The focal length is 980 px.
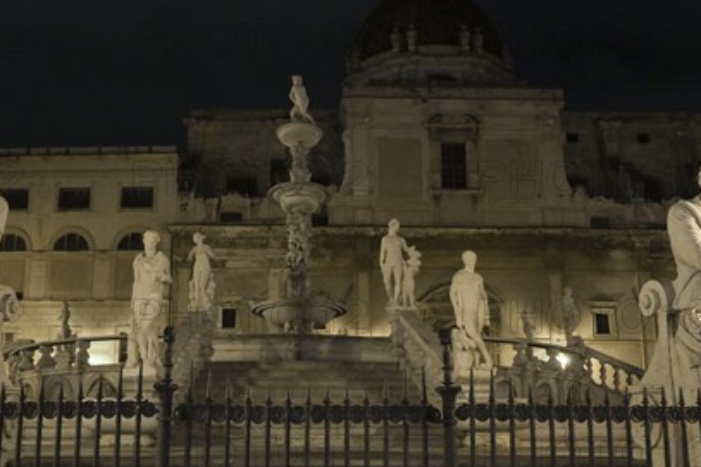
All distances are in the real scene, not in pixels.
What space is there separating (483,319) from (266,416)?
35.0ft

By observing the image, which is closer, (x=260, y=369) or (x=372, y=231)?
(x=260, y=369)

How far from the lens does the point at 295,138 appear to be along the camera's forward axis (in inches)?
738

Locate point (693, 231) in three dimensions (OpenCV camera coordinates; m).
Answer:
(2.83, -0.02, 8.26)

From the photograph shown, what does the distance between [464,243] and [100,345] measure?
14.1 metres

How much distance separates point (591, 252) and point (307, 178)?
819 inches

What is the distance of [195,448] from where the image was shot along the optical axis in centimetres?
945

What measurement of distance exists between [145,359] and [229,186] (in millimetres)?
27096

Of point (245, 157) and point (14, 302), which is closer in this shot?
point (14, 302)

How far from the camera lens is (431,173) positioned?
38.0 metres

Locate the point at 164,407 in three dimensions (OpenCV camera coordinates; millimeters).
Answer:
(-1212, 1134, 6339)

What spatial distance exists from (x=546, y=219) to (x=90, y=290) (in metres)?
17.7

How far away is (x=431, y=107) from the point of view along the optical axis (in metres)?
39.0

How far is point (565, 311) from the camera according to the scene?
29882 mm

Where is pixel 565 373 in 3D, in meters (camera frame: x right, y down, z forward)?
(3.11, 2.02, 14.39)

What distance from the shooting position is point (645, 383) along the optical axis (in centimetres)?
883

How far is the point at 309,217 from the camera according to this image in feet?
61.8

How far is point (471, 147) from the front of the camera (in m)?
38.6

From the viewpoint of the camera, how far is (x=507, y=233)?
36.7m

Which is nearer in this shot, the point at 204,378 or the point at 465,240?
the point at 204,378

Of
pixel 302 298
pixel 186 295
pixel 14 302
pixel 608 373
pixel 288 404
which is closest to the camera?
pixel 288 404

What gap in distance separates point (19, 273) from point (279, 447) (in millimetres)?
31090

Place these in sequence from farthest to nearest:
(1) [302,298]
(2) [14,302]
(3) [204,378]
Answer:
(1) [302,298] > (3) [204,378] > (2) [14,302]
